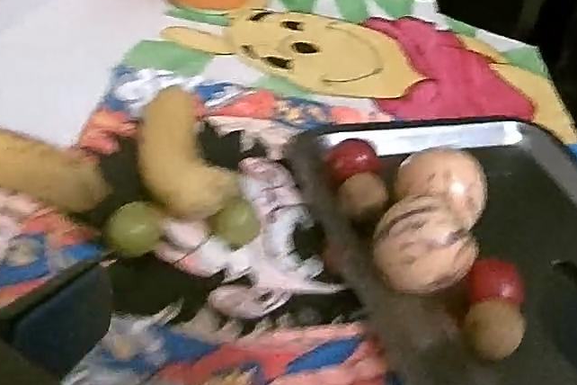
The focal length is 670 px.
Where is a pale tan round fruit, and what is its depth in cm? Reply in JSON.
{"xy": [424, 251], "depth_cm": 31.7}
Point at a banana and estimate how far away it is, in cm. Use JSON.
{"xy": [0, 157], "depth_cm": 32.4}
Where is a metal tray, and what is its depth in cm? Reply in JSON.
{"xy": [549, 214], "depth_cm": 42.1}
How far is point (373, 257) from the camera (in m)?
0.341
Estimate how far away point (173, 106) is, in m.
0.401
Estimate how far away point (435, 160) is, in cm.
37.7
